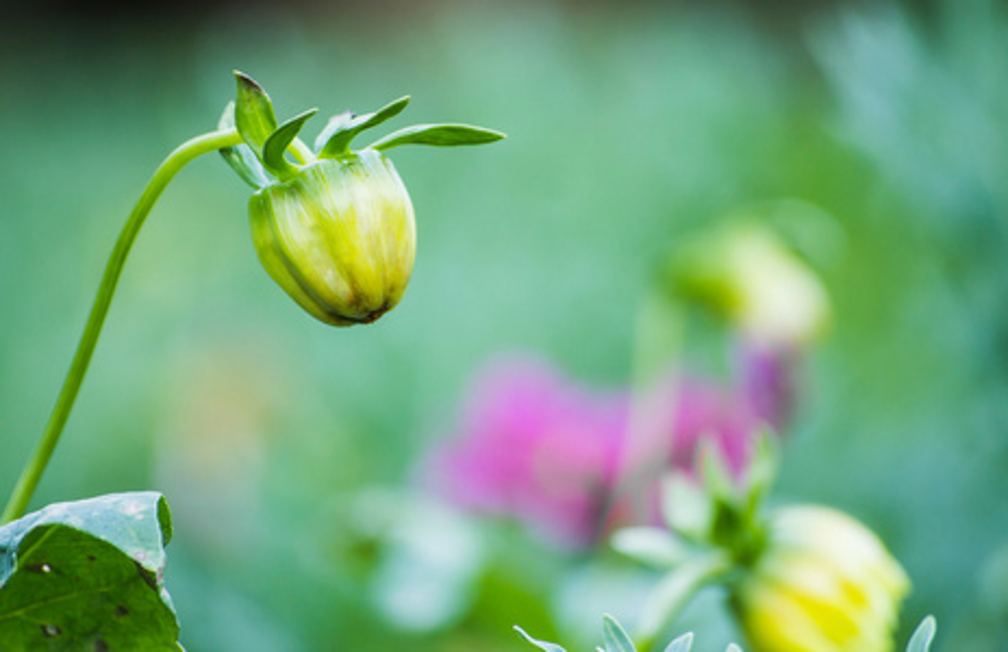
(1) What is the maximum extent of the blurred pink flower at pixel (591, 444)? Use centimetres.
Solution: 8.2 centimetres.
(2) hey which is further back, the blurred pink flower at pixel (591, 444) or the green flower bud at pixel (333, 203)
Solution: The blurred pink flower.
